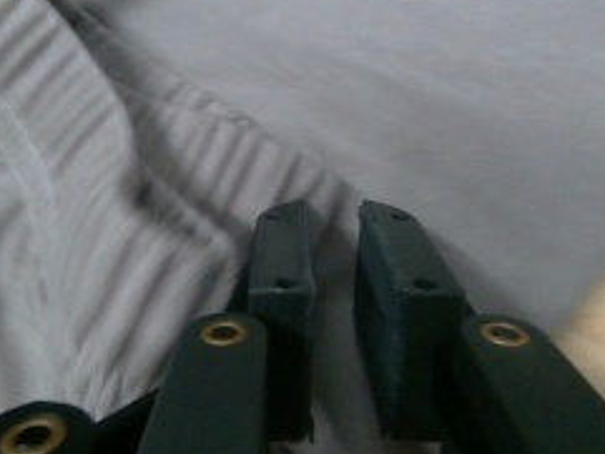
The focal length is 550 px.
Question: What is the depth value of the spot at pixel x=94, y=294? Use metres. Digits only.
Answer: 0.096

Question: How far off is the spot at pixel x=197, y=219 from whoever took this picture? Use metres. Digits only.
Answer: 0.104

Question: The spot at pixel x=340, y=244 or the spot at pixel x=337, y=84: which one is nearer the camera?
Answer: spot at pixel x=340, y=244

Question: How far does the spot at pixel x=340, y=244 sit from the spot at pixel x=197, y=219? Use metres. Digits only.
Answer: 0.028

